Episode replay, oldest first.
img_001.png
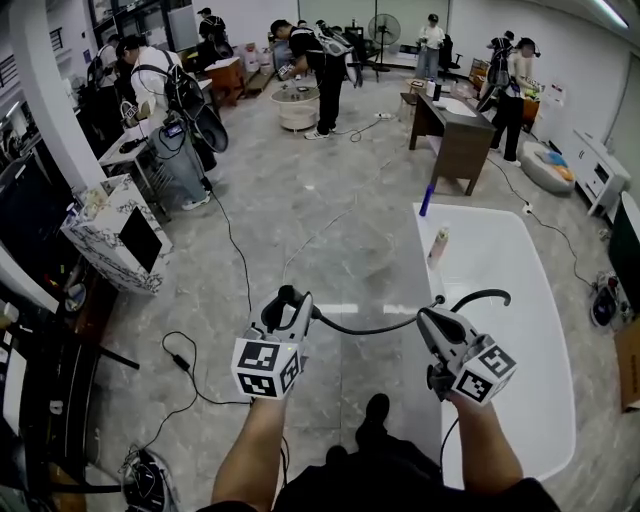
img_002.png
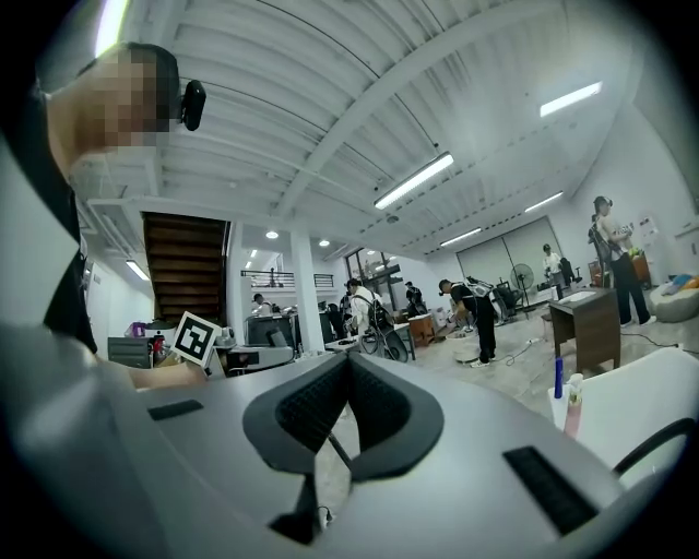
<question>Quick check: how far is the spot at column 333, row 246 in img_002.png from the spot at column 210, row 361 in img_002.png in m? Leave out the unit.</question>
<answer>4.55</answer>
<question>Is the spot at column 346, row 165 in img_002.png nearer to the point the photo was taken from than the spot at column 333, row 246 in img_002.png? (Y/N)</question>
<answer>Y</answer>
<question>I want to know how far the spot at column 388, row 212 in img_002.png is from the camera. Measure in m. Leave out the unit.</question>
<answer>3.03</answer>
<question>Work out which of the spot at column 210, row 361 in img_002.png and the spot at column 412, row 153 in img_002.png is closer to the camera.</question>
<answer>spot at column 210, row 361 in img_002.png</answer>
